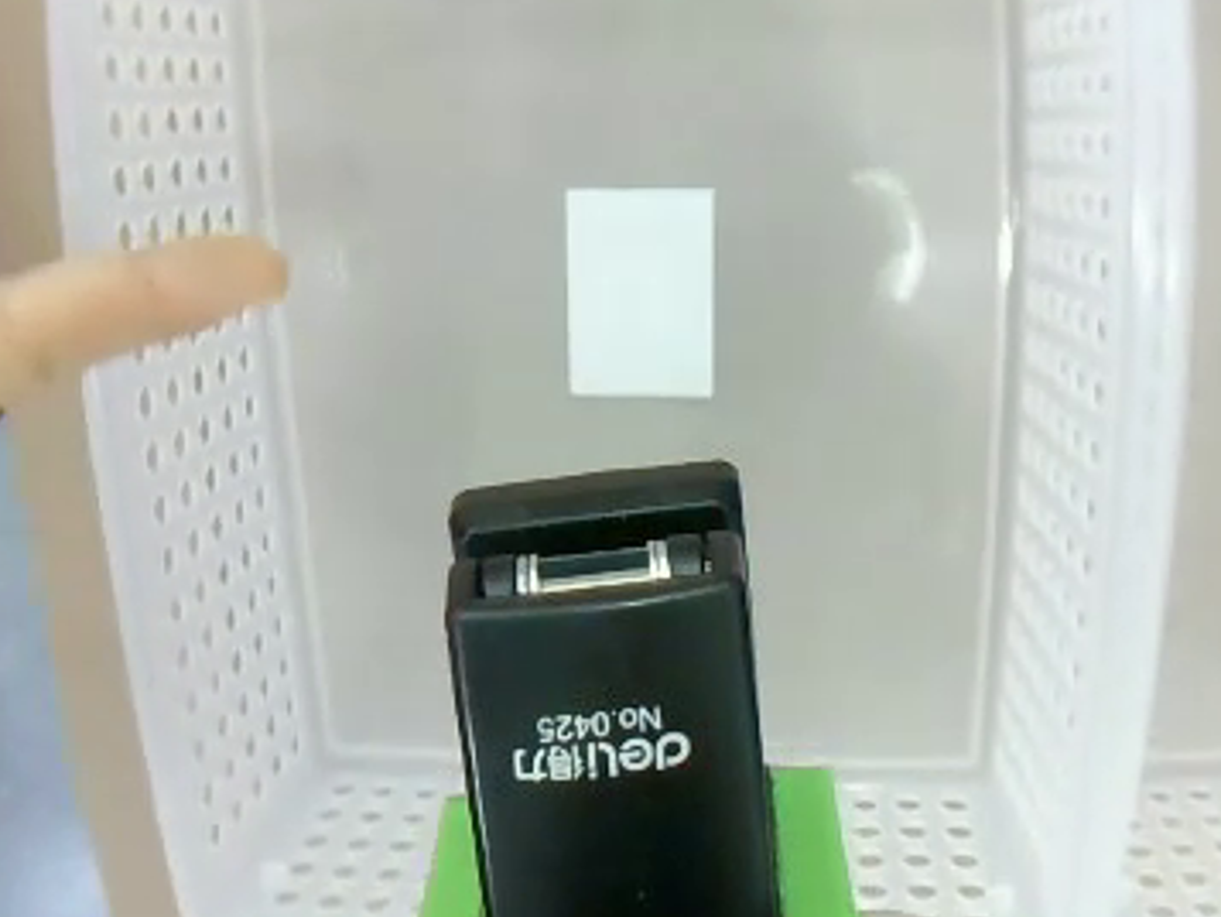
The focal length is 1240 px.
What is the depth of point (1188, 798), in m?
0.296
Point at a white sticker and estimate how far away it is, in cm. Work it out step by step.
Pixel: (641, 295)
Edge pixels: (639, 189), (639, 395)
Span in pixels = 395 - 189 = 206 px
Real span ~ 5.0 cm
Distance = focal length * real span / span in pixels = 1240 * 5.0 / 206 = 30.1 cm
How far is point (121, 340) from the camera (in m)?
0.185
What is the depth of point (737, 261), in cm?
29.1
